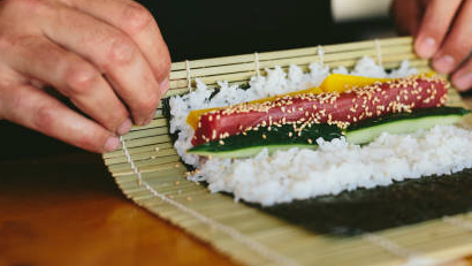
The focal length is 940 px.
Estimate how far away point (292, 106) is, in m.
0.572
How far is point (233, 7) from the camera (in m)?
0.839
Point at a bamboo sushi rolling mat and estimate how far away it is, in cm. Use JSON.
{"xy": [371, 249], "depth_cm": 44.0}
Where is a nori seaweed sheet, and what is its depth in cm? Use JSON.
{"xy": [433, 195], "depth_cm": 49.6}
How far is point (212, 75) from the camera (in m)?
0.607
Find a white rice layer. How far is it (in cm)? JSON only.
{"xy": [329, 154], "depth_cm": 54.4}
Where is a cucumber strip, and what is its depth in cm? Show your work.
Position in the image: (326, 134)
Endpoints: (190, 152), (469, 111)
Apparent span = sqrt((469 - 190)^2 + (152 - 111)^2) = 282 px
Real span ≈ 16.7 cm
Depth = focal length * real span / apparent span = 940 * 16.7 / 282 = 55.7 cm
